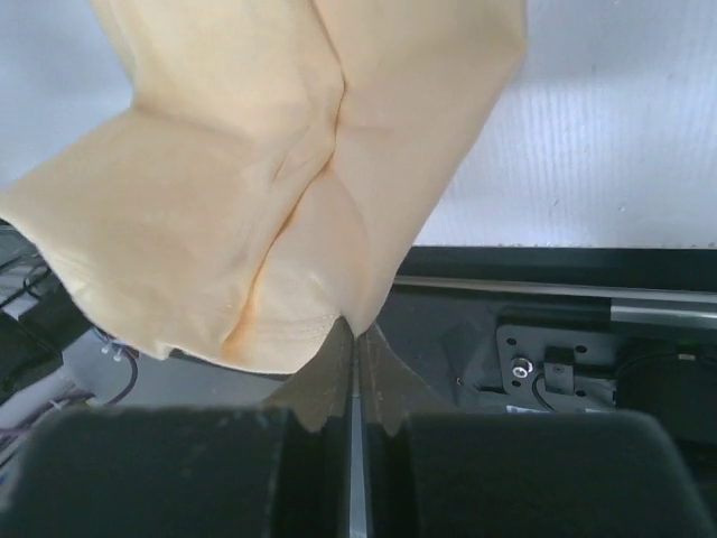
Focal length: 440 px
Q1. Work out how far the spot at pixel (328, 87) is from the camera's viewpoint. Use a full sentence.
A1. The spot at pixel (328, 87) lies at roughly 225mm from the camera.

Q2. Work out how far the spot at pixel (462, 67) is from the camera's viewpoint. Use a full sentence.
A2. The spot at pixel (462, 67) lies at roughly 192mm from the camera.

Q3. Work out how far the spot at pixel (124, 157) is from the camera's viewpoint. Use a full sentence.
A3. The spot at pixel (124, 157) lies at roughly 252mm from the camera.

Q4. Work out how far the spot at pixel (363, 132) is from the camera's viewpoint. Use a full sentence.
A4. The spot at pixel (363, 132) lies at roughly 228mm from the camera.

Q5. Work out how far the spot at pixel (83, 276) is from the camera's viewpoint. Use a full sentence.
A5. The spot at pixel (83, 276) lies at roughly 201mm from the camera.

